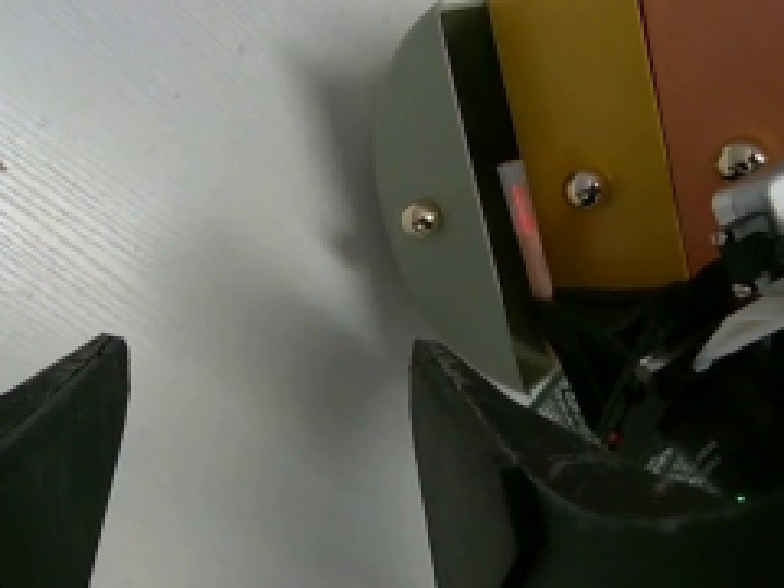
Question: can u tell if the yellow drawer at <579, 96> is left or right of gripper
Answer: The answer is right.

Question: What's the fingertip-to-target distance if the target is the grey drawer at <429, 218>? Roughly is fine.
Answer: Around 28cm, I'd say.

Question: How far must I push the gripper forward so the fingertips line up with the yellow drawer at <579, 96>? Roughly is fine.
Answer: 22cm along the approach axis.

